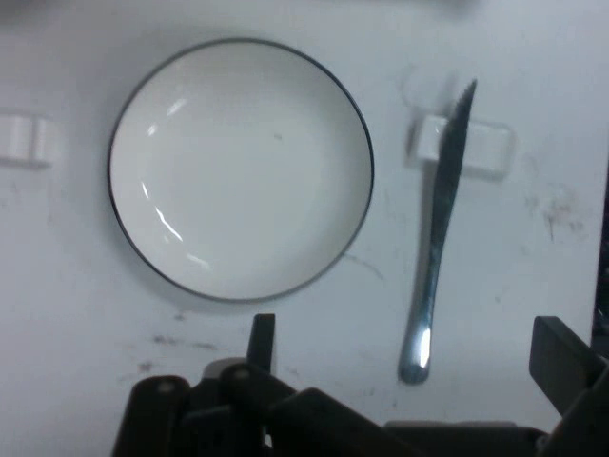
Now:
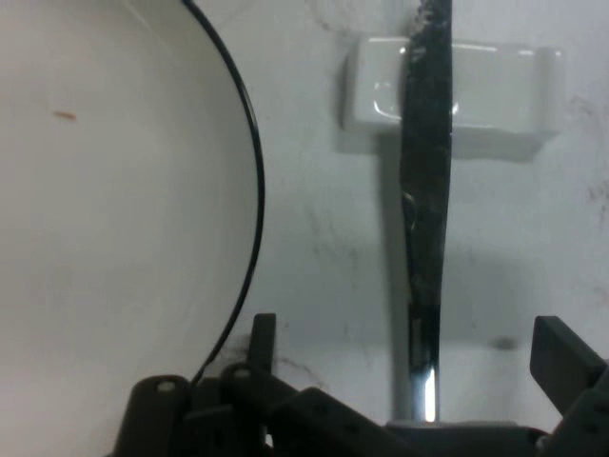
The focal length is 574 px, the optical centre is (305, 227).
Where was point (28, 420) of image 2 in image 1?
[246, 275]
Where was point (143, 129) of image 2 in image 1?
[312, 145]
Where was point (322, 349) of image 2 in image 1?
[384, 262]
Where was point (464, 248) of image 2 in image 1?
[460, 222]
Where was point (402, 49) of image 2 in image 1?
[444, 123]
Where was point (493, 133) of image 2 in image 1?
[482, 169]
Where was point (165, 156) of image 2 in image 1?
[321, 160]
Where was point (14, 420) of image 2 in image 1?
[240, 274]
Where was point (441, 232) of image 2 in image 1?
[449, 213]
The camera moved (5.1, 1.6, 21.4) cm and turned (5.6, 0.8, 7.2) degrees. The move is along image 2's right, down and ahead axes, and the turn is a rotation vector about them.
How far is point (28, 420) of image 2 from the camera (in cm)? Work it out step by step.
Same point in image 1: (246, 275)
Lens distortion: small
With the camera's turn undone = (246, 275) rotated by (-5.6, -0.8, -7.2) degrees = (247, 340)
Shift in x = 247 - 28 = 219 px
Pixels from centre = 247 - 305 = -58 px
Depth = (focal length * move right - pixels from centre * move ahead) / shift = (574 * 5.1 - (-58) * 21.4) / 219 = (2927.4 - (-1241.2)) / 219 = 4168.6 / 219 = 19.0 cm
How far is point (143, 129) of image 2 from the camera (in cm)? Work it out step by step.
Same point in image 1: (312, 145)
Lens distortion: small
With the camera's turn undone = (312, 145) rotated by (-5.6, -0.8, -7.2) degrees = (297, 202)
Shift in x = 297 - 143 = 154 px
Pixels from centre = 297 - 305 = -8 px
Depth = (focal length * move right - pixels from centre * move ahead) / shift = (574 * 5.1 - (-8) * 21.4) / 154 = (2927.4 - (-171.2)) / 154 = 3098.6 / 154 = 20.1 cm
